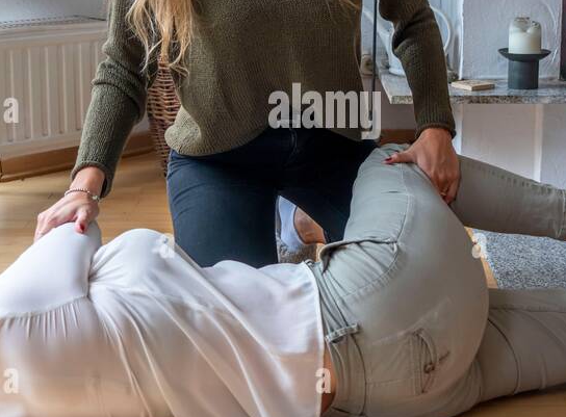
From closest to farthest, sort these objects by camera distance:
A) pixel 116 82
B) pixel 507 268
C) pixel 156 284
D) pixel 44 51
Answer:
pixel 156 284
pixel 116 82
pixel 507 268
pixel 44 51

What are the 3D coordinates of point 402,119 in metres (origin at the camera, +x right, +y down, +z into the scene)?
(0.38, -0.28, 3.94)

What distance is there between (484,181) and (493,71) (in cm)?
119

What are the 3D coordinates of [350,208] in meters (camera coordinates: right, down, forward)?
(0.12, 0.00, 2.17)

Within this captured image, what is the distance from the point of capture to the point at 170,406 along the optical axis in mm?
1857

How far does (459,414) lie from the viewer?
6.72ft

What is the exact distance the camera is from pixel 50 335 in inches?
70.0

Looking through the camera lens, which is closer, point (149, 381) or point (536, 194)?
point (149, 381)

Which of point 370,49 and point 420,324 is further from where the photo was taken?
point 370,49

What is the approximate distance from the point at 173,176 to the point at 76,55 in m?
1.37

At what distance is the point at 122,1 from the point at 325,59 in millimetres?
363

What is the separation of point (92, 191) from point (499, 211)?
724 millimetres

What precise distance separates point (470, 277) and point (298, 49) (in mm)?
521

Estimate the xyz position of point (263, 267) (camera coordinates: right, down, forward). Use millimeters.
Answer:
(-29, 91, 1932)

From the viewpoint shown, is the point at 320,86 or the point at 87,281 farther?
the point at 320,86

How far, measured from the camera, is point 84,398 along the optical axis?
1872mm

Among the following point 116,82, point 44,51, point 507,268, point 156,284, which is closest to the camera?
point 156,284

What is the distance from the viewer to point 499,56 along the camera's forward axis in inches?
131

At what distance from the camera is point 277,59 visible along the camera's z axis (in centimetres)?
215

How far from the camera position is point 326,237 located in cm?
241

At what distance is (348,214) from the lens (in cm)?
222

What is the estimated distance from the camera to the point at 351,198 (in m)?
2.19

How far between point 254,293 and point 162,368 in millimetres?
170
